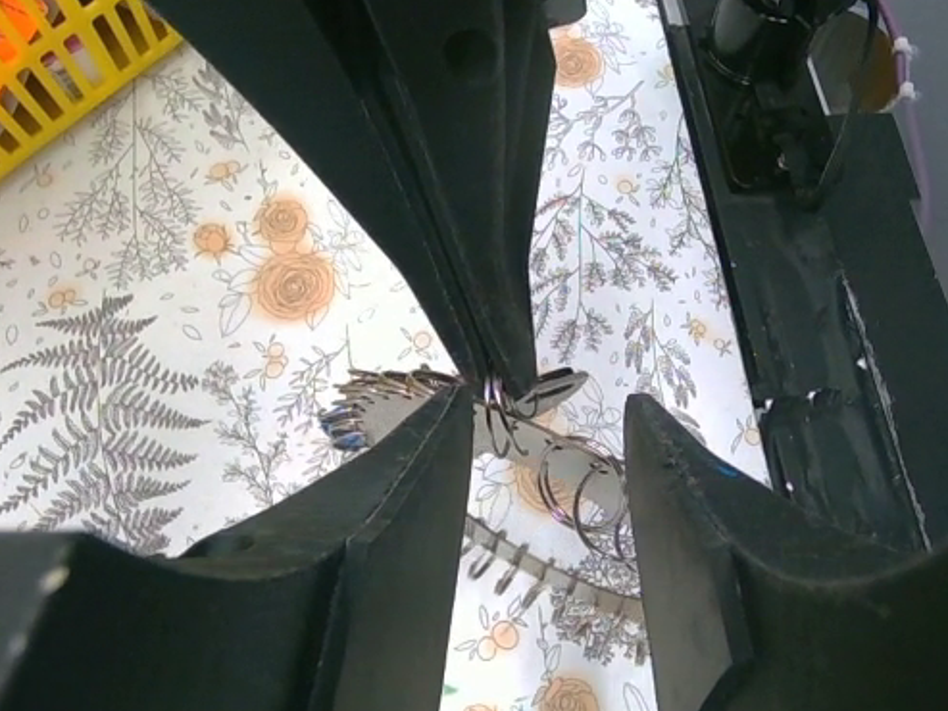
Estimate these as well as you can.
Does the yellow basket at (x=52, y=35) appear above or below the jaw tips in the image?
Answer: above
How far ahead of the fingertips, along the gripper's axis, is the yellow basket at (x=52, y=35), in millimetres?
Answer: 270
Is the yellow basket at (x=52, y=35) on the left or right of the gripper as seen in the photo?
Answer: left
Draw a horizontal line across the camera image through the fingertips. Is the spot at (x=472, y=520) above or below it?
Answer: below
